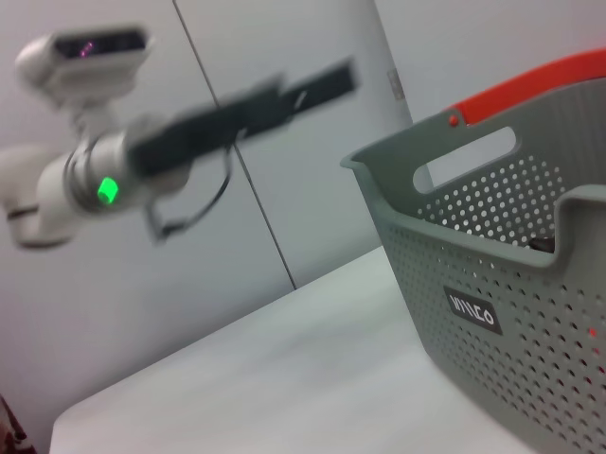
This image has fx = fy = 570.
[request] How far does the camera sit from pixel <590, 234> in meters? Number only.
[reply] 0.227
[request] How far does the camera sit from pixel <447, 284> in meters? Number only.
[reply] 0.379
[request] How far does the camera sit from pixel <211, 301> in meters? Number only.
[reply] 0.840
